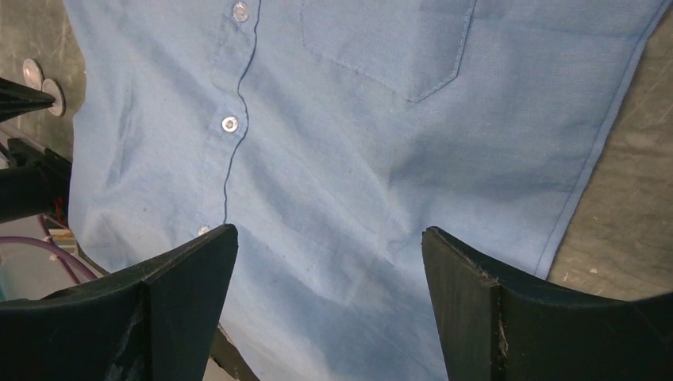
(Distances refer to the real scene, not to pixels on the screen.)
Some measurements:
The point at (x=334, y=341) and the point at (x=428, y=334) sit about 5 centimeters from each other.
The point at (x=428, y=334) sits 19 centimeters from the camera.
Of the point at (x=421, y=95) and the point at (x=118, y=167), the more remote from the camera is the point at (x=118, y=167).
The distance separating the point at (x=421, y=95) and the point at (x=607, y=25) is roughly 8 centimeters.
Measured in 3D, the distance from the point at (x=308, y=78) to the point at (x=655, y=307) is 20 centimeters.
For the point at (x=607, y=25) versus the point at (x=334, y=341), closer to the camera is the point at (x=607, y=25).
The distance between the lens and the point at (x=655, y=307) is 4 centimeters.
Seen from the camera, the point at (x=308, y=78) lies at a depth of 21 centimeters.
